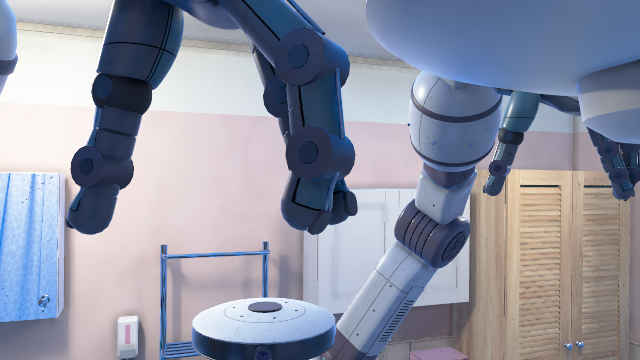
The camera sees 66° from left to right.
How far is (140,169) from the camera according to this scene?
212.7 cm

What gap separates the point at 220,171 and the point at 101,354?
92.5 cm

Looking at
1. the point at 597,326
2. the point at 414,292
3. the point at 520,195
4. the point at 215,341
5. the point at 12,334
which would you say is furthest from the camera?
the point at 597,326

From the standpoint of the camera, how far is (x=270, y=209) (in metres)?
2.324

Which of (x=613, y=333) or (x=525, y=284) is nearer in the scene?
(x=525, y=284)

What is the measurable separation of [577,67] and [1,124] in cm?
219.3

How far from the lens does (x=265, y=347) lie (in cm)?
72.8

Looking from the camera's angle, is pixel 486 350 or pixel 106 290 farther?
pixel 486 350

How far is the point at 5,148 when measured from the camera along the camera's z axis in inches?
77.00

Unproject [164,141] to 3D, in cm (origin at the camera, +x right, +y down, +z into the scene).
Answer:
(-68.6, -17.0, 216.1)

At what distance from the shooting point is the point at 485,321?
2403mm

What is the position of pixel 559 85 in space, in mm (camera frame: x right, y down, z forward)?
(171, -67, 349)

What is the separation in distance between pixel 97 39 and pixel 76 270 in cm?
97.4

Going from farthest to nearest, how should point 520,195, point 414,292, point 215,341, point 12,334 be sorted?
1. point 520,195
2. point 12,334
3. point 414,292
4. point 215,341

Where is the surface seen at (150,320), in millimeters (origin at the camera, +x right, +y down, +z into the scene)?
(-741, 614, 2143)

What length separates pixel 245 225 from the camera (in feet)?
7.492

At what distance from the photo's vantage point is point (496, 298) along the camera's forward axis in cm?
233.0

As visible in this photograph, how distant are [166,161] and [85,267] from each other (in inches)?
21.79

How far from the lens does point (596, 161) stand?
9.216 ft

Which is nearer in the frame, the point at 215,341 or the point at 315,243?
the point at 215,341

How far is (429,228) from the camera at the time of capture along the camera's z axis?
0.920 m

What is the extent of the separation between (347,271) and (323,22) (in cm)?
108.5

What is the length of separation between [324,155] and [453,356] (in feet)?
8.124
